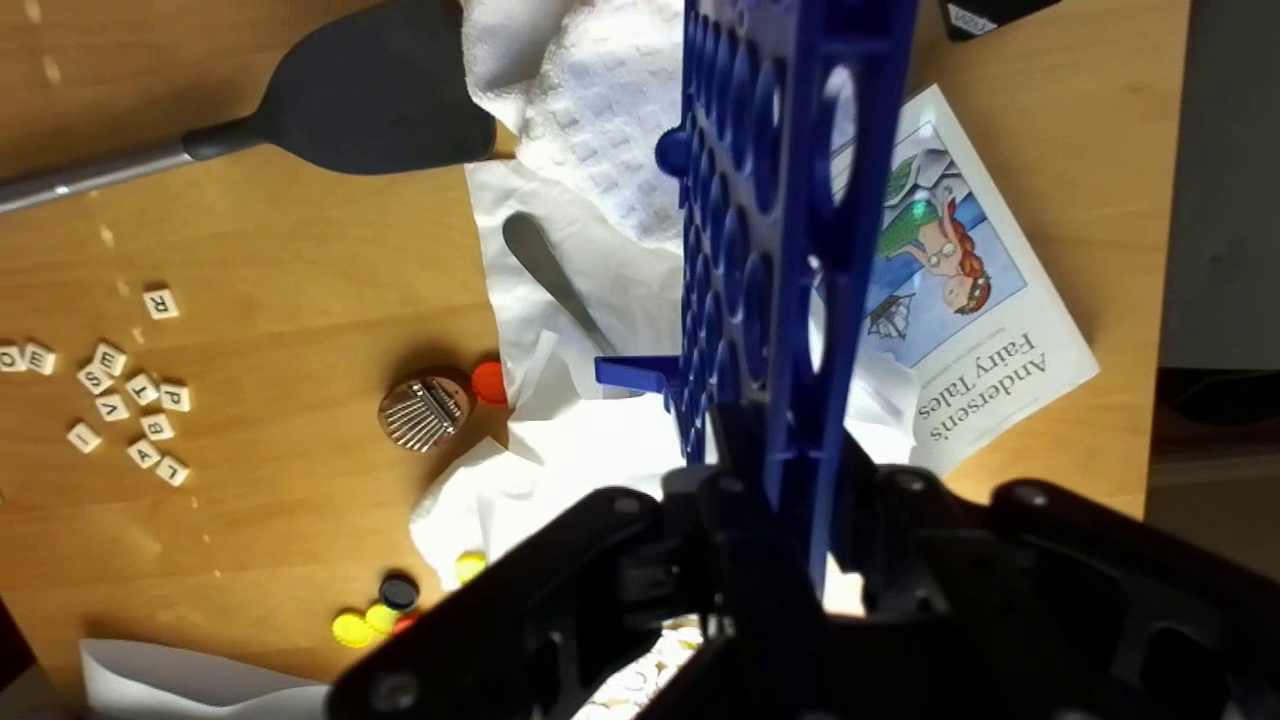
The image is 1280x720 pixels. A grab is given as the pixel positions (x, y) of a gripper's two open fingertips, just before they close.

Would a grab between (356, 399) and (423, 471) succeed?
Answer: No

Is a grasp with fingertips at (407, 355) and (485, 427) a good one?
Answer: Yes

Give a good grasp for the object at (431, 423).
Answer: [[393, 368], [463, 440]]

